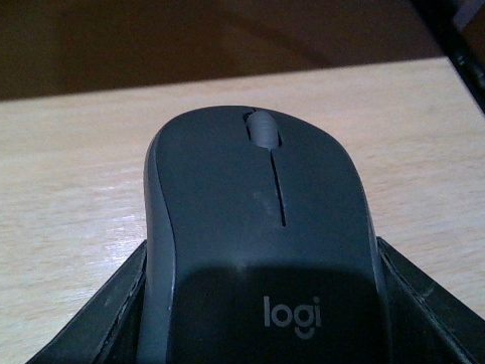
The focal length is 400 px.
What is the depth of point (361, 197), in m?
0.10
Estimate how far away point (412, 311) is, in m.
0.08
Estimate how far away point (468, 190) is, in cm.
17.2
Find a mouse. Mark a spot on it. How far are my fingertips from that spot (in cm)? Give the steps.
Where the fingertips would meet: at (259, 255), depth ≈ 10.0 cm
Mouse: at (266, 309), depth ≈ 7.6 cm
Forward = object depth − fingertip depth = 7.6 − 10.0 = -2.4 cm
Right of the fingertips ≈ -0.1 cm
Down from the fingertips ≈ 0.5 cm
Straight-line distance = √(forward² + right² + down²) = √((-2.4)² + (-0.1)² + 0.5²) = 2.5 cm
